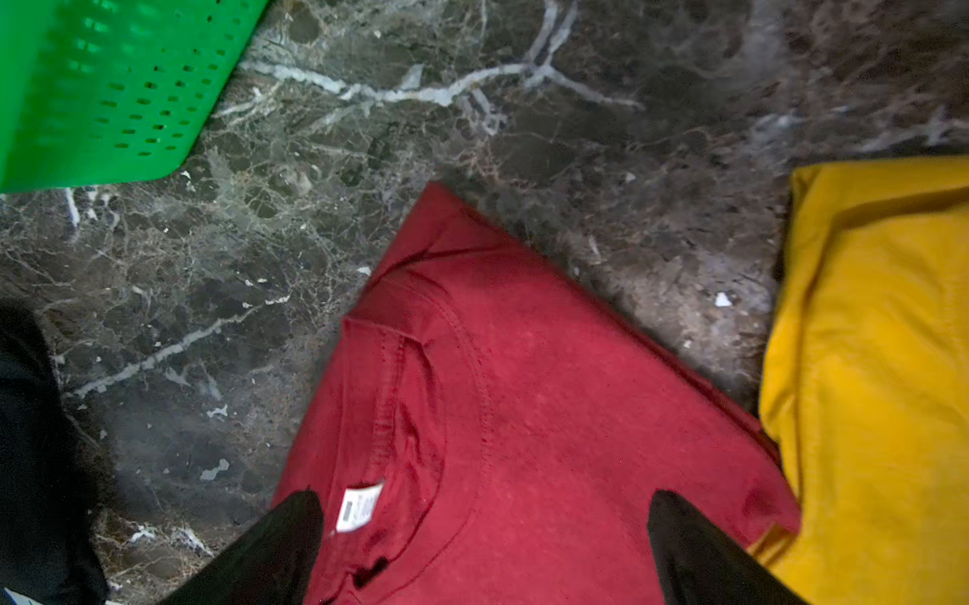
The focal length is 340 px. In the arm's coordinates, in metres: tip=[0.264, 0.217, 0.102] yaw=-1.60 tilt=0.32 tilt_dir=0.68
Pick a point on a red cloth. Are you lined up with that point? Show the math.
Red cloth: at (520, 417)
Going straight down, the gripper lands at: (513, 386)
Offset right in the image ~ 0.003 m
Offset up in the image ~ -0.015 m
Image right, in the arm's axes = (cos(yaw), sin(yaw)) = (cos(-1.60), sin(-1.60)) = (-0.029, -1.000)
Image up, in the arm's axes = (-sin(yaw), cos(yaw)) = (1.000, -0.029)
Move = offset right * image right + offset up * image up = 0.003 * (-0.029, -1.000) + (-0.015) * (1.000, -0.029) = (-0.015, -0.003) m
New position = tip + move = (0.264, 0.217) + (-0.015, -0.003) = (0.249, 0.214) m
Length of the move = sqrt((-0.015)**2 + (-0.003)**2) = 0.015 m
Lined up (within 0.02 m)? 0.015 < 0.02, so yes
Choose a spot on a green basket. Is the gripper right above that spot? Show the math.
Green basket: at (116, 72)
Going straight down, the gripper lands at: (513, 386)
Offset right in the image ~ -0.147 m
Offset up in the image ~ 0.123 m
Image right, in the arm's axes = (cos(yaw), sin(yaw)) = (cos(-1.60), sin(-1.60)) = (-0.029, -1.000)
Image up, in the arm's axes = (-sin(yaw), cos(yaw)) = (1.000, -0.029)
Move = offset right * image right + offset up * image up = -0.147 * (-0.029, -1.000) + 0.123 * (1.000, -0.029) = (0.127, 0.143) m
New position = tip + move = (0.264, 0.217) + (0.127, 0.143) = (0.391, 0.360) m
Length of the move = sqrt(0.127**2 + 0.143**2) = 0.191 m
Lined up (within 0.02 m)? 0.191 >= 0.02, so no
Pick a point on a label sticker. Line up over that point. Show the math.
Label sticker: at (358, 505)
Going straight down, the gripper lands at: (513, 386)
Offset right in the image ~ -0.075 m
Offset up in the image ~ -0.058 m
Image right, in the arm's axes = (cos(yaw), sin(yaw)) = (cos(-1.60), sin(-1.60)) = (-0.029, -1.000)
Image up, in the arm's axes = (-sin(yaw), cos(yaw)) = (1.000, -0.029)
Move = offset right * image right + offset up * image up = -0.075 * (-0.029, -1.000) + (-0.058) * (1.000, -0.029) = (-0.056, 0.077) m
New position = tip + move = (0.264, 0.217) + (-0.056, 0.077) = (0.208, 0.294) m
Length of the move = sqrt((-0.056)**2 + 0.077**2) = 0.095 m
Already lined up (within 0.02 m)? 0.095 >= 0.02, so no
